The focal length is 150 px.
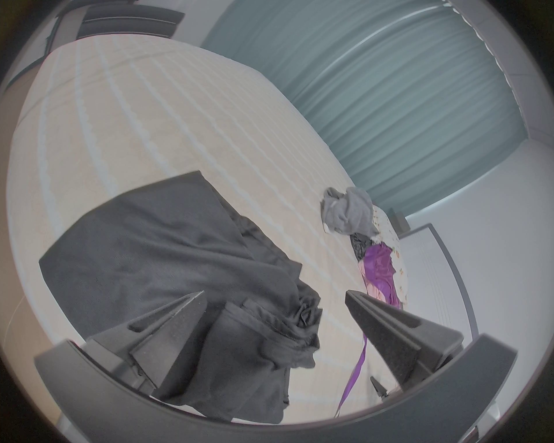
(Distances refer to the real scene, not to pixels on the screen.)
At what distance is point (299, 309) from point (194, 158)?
0.28 m

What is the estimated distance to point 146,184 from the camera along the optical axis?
14.3cm

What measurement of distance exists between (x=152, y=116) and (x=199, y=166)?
0.13m

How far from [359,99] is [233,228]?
1556mm

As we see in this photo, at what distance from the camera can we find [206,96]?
0.962 ft

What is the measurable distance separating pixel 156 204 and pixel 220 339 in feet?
0.51

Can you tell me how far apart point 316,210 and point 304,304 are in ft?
0.84

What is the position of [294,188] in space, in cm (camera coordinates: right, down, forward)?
(4.5, -8.3, 37.5)

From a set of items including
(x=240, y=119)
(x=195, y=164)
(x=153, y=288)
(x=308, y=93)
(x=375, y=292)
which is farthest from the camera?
(x=308, y=93)

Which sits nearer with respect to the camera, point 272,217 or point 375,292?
point 272,217

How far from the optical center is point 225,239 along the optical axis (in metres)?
0.17

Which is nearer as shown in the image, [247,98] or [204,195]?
[204,195]

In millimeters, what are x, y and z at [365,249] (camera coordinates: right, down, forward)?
(317, 99, 491)

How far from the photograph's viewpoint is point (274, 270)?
0.598 ft

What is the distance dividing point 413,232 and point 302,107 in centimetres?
154.7

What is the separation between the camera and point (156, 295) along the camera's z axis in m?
0.10

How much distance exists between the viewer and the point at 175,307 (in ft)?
0.21

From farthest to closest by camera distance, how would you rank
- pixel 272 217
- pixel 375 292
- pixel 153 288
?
pixel 375 292 > pixel 272 217 > pixel 153 288

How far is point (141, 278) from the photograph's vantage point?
0.10m

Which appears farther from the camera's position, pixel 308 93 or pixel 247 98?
pixel 308 93

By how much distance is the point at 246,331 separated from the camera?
139 mm

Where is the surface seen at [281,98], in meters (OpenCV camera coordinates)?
(0.033, -0.843, 0.849)

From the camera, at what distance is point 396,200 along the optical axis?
1.32 meters
